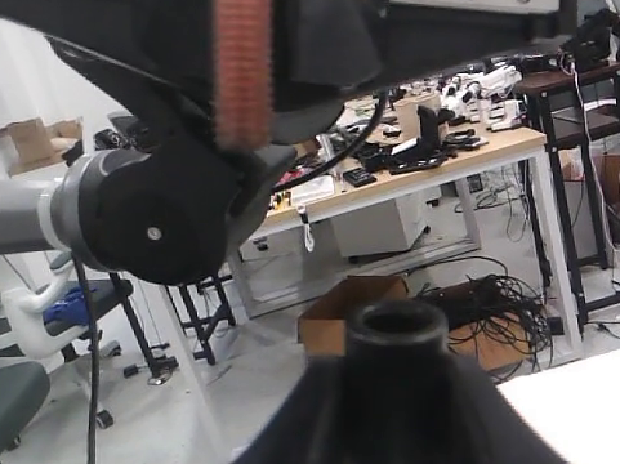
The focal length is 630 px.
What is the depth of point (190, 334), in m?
2.818
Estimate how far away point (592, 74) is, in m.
1.934
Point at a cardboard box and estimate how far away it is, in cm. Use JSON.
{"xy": [322, 321], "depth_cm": 215.9}
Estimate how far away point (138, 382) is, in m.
2.719
